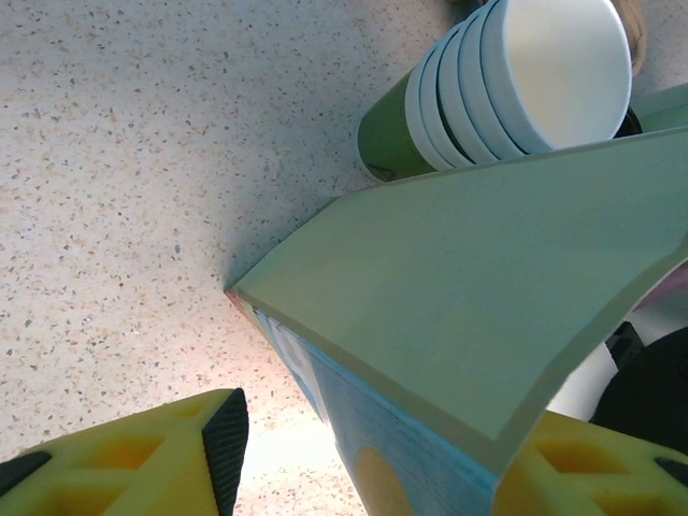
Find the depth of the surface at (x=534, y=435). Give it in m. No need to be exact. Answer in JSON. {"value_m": 0.07}
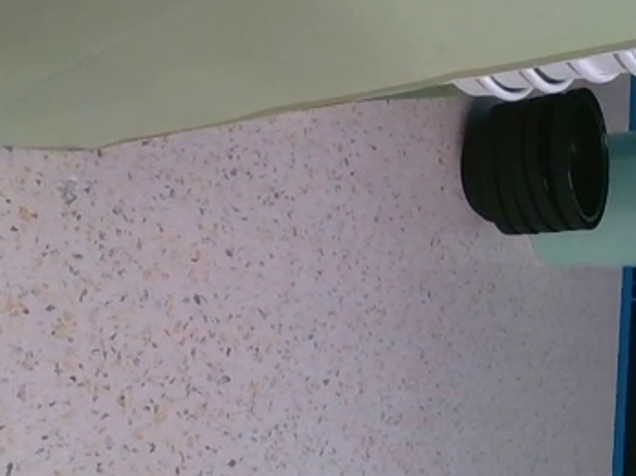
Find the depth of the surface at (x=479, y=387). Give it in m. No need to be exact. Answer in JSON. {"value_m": 0.49}
